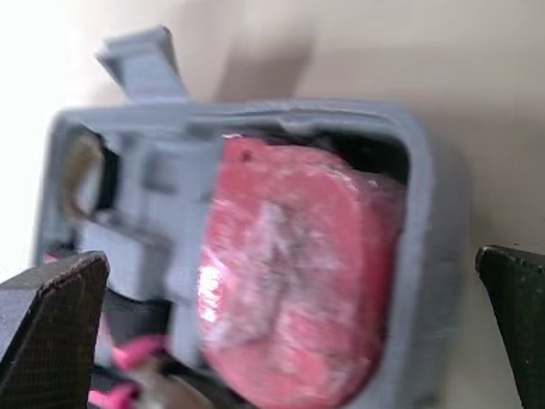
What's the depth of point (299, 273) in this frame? 10.9 cm.
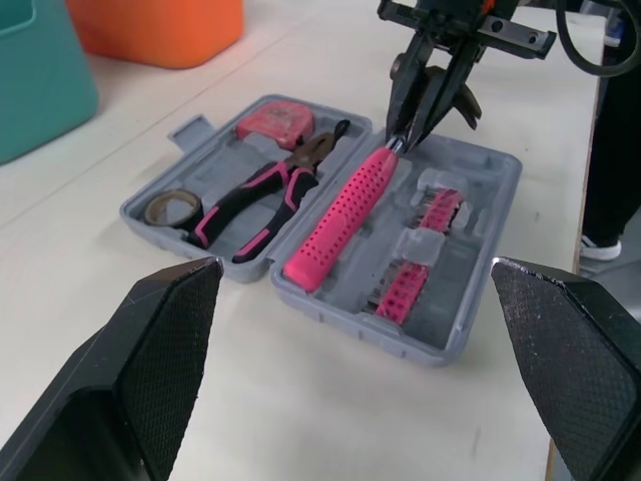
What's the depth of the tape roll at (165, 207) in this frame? 29.7 cm.
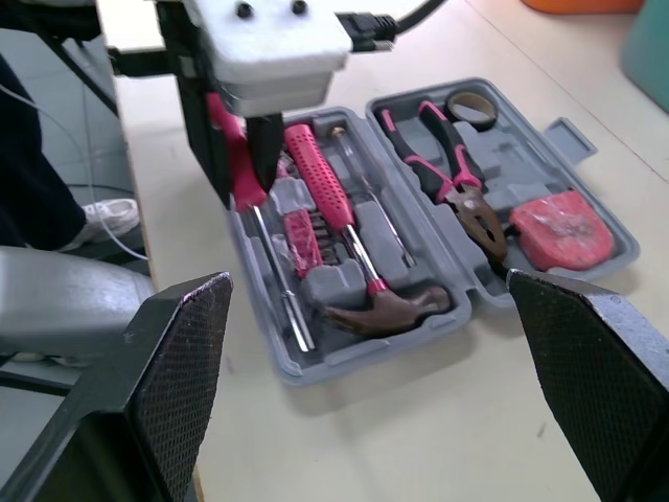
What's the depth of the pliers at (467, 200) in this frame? 28.5 cm.
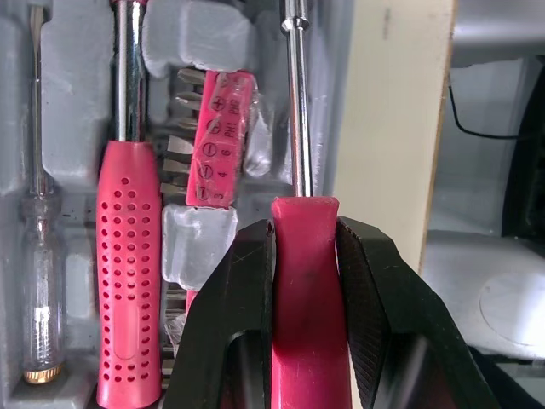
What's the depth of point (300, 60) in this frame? 11.2 cm.
